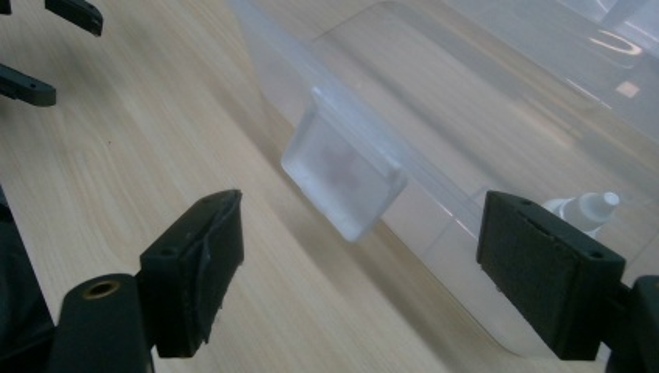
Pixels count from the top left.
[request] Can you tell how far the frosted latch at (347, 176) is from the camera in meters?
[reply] 0.181
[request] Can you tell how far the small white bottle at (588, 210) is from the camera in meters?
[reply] 0.156
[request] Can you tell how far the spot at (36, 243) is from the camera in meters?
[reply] 0.243
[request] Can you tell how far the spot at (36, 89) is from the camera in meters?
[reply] 0.229
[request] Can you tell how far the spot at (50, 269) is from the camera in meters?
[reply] 0.234
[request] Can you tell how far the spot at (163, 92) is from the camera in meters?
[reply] 0.300
